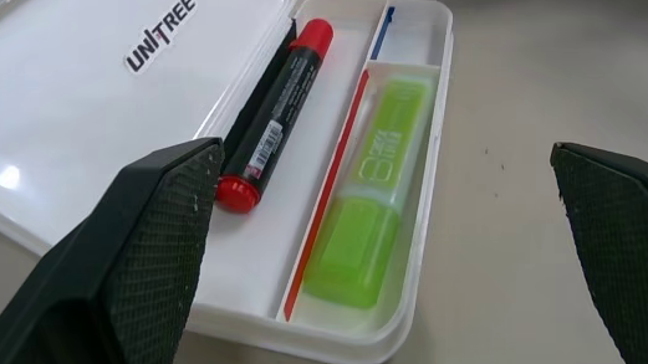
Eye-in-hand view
To push the lid off the farther of the photo's left and right edges, which side of it do I poke, right or left? -> left
Which side of centre, right or left, is the only one the lid is absent from? -> right
